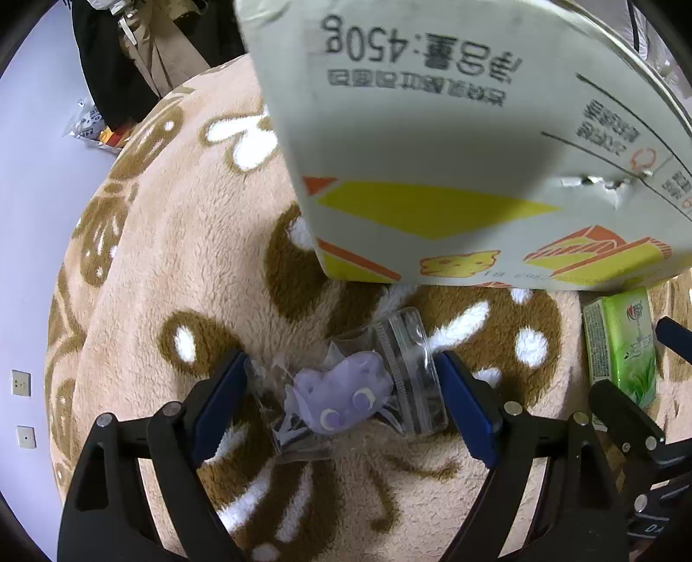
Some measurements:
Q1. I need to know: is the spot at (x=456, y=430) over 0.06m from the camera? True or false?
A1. true

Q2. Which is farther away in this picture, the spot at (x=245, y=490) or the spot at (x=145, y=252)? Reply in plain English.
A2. The farther one is the spot at (x=145, y=252).

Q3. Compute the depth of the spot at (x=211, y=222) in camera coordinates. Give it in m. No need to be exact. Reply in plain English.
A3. That's 0.13m.

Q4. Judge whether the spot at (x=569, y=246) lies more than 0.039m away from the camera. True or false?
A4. true

